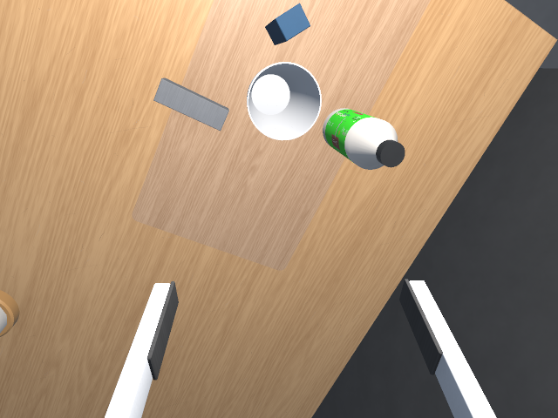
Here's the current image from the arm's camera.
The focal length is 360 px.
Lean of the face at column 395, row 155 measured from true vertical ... 90°
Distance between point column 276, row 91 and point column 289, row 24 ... 12 cm
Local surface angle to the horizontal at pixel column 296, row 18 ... 0°
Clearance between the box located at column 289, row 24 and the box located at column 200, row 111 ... 11 cm
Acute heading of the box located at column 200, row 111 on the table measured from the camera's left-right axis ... 27°
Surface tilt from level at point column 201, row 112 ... 0°
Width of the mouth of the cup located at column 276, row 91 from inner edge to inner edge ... 9 cm
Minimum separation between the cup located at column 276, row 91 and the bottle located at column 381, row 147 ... 5 cm
